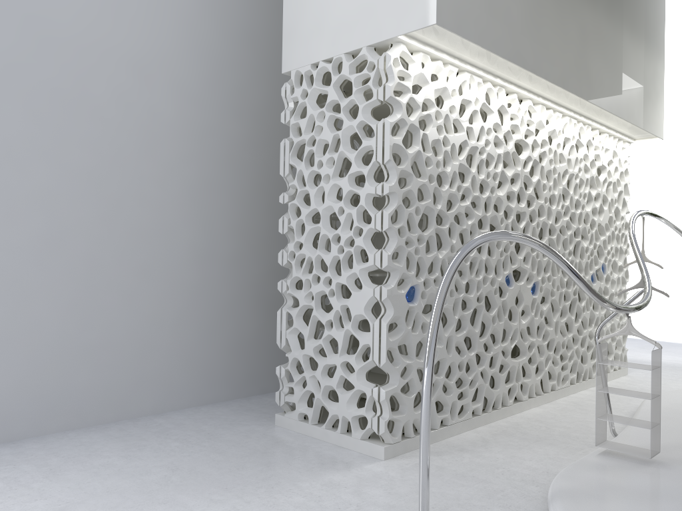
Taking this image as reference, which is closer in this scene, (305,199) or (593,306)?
(305,199)

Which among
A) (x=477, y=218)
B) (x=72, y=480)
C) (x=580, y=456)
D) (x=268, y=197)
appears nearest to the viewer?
(x=72, y=480)

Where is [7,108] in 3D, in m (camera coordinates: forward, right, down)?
(4.58, -2.59, -1.14)

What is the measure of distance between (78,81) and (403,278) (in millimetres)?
3179

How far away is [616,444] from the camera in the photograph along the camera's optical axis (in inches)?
164

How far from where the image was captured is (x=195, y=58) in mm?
5765

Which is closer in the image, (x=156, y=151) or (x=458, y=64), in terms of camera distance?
(x=458, y=64)

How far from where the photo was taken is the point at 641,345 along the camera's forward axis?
1084 centimetres

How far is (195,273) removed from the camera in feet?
19.0

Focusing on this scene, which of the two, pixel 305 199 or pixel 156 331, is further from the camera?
pixel 156 331

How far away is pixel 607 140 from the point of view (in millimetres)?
7383

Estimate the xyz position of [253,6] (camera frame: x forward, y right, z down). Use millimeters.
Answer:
(6257, -928, -2635)

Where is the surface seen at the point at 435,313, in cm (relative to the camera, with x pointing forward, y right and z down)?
(330, 53, 32)

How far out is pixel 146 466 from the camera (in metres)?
4.13

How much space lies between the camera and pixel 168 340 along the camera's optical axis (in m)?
5.58

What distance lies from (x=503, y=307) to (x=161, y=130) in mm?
3630

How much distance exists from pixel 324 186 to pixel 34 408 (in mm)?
2933

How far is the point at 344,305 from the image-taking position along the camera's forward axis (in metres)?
4.64

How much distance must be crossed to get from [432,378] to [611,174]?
17.6 feet

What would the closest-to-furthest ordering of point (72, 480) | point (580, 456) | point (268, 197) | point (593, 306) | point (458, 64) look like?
point (72, 480)
point (580, 456)
point (458, 64)
point (268, 197)
point (593, 306)

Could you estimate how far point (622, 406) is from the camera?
6144mm

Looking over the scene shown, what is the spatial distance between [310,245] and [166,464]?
79.0 inches

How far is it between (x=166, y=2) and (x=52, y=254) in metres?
2.57
